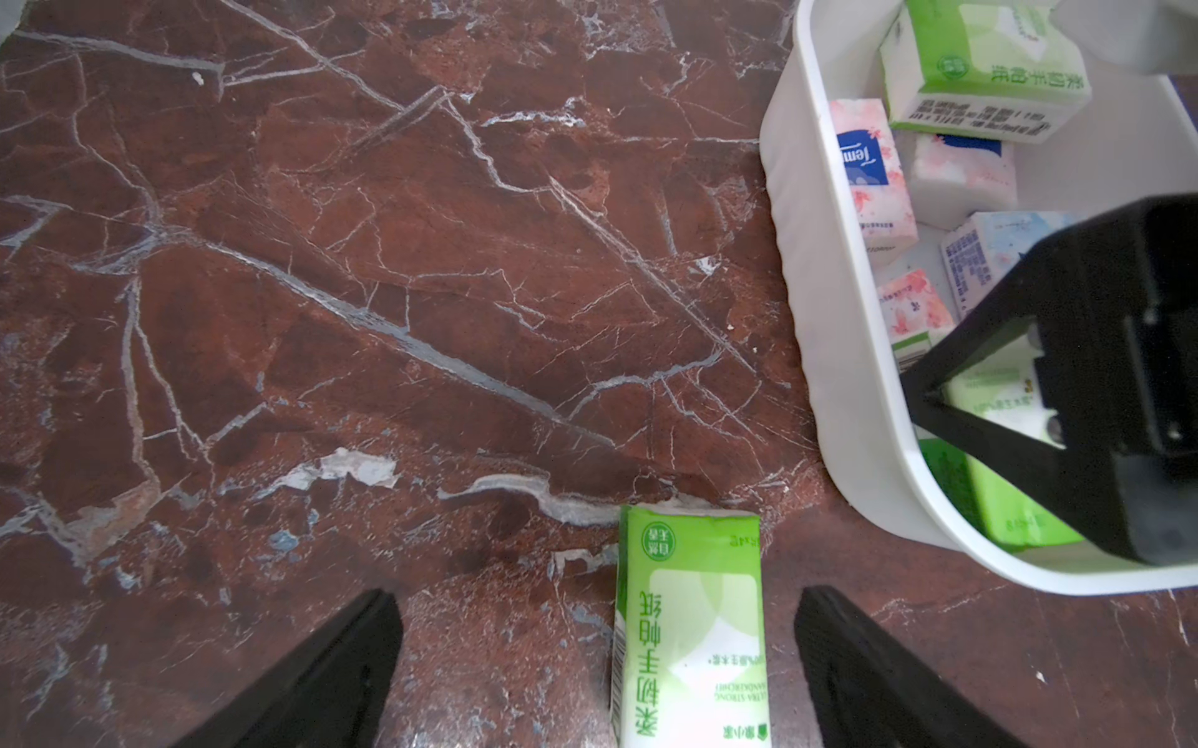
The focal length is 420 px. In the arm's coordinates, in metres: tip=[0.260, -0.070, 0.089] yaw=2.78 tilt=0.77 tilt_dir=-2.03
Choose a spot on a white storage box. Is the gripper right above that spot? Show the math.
White storage box: at (867, 432)
Going straight down, the gripper lands at: (578, 564)
Gap right in the image ≈ 0.099 m
Gap up in the image ≈ 0.043 m
Image right, in the arm's axes = (cos(yaw), sin(yaw)) = (cos(2.78), sin(2.78)) = (-0.935, 0.354)
Image up, in the arm's axes = (-sin(yaw), cos(yaw)) = (-0.354, -0.935)
Move = gap right × image right + gap up × image up = 0.099 × (-0.935, 0.354) + 0.043 × (-0.354, -0.935) = (-0.108, -0.005) m
New position = tip + move = (0.260, -0.070) + (-0.108, -0.005) = (0.152, -0.075) m
Distance to move = √((-0.108)² + (-0.005)²) = 0.108 m
Lined up (within 0.02 m)? 0.108 ≥ 0.02, so no
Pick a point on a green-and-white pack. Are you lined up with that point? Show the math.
Green-and-white pack: at (688, 652)
Going straight down, the gripper lands at: (578, 564)
Gap right in the image ≈ 0.036 m
Gap up in the image ≈ -0.024 m
Image right, in the arm's axes = (cos(yaw), sin(yaw)) = (cos(2.78), sin(2.78)) = (-0.935, 0.354)
Image up, in the arm's axes = (-sin(yaw), cos(yaw)) = (-0.354, -0.935)
Move = gap right × image right + gap up × image up = 0.036 × (-0.935, 0.354) + (-0.024) × (-0.354, -0.935) = (-0.025, 0.035) m
New position = tip + move = (0.260, -0.070) + (-0.025, 0.035) = (0.235, -0.035) m
Distance to move = √((-0.025)² + 0.035²) = 0.043 m
Lined up (within 0.02 m)? 0.043 ≥ 0.02, so no
